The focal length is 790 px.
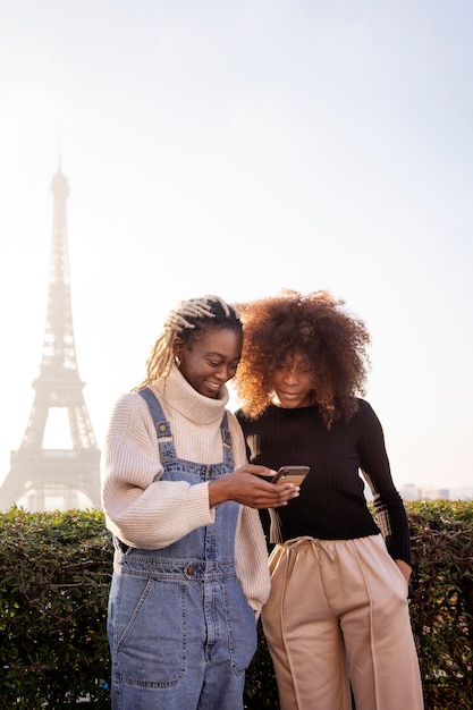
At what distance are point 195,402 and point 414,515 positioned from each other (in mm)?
2134

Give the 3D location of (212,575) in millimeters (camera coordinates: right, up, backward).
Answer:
(-73, -680, -2434)

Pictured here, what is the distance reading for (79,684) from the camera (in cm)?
353

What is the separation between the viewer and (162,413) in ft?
8.12

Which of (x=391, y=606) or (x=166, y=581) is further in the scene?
(x=391, y=606)

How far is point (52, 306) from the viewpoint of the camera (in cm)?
4162

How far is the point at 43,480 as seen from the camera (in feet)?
117

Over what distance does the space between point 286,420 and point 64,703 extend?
174 cm

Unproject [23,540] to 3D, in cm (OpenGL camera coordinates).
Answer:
(-93, -81, -345)

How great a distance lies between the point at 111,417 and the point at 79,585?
4.14 feet

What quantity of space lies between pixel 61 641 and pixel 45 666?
118 millimetres

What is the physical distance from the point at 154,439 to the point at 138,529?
288 millimetres

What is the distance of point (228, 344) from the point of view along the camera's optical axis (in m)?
2.51

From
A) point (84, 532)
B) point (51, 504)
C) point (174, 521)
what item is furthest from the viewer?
point (51, 504)

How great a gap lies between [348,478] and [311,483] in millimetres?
143

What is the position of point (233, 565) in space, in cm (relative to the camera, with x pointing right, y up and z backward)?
(-1, -68, -254)

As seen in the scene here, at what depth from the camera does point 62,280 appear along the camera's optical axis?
138 ft

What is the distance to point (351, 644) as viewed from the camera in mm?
2852

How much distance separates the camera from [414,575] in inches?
153

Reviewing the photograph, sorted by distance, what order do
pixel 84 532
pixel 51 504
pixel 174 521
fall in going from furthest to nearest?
pixel 51 504 → pixel 84 532 → pixel 174 521

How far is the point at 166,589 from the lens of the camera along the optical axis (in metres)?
2.34

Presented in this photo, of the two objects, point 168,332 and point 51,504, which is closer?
point 168,332

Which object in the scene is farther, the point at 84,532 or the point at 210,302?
the point at 84,532
